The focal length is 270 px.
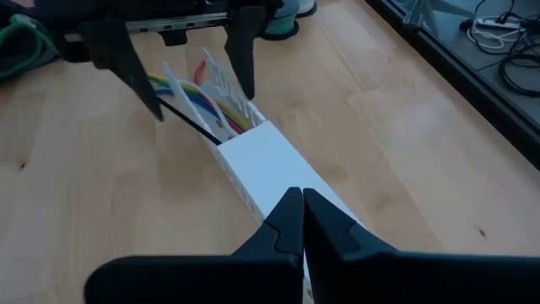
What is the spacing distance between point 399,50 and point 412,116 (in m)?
0.12

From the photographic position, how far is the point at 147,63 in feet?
1.24

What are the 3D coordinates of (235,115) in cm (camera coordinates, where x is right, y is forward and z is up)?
(-4.3, 31.0, 4.3)

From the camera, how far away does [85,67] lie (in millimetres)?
379

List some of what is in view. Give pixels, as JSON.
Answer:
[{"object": "thin black ziptie", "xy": [190, 122]}, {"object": "coloured cables", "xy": [202, 100]}]

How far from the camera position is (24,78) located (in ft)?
1.21

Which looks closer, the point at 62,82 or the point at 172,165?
the point at 172,165

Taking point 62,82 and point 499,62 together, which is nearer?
point 62,82

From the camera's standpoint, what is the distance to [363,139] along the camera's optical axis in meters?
0.29

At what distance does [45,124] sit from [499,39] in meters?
2.26

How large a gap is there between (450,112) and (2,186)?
1.549ft

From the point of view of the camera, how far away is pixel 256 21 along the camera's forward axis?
251 millimetres

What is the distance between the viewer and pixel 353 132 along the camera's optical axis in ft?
0.96

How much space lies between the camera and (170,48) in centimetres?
39.7

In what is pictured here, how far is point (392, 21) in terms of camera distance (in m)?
0.40

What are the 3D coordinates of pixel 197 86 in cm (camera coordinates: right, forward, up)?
(-9.4, 34.0, 8.3)

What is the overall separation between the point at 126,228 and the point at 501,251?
1.021 feet
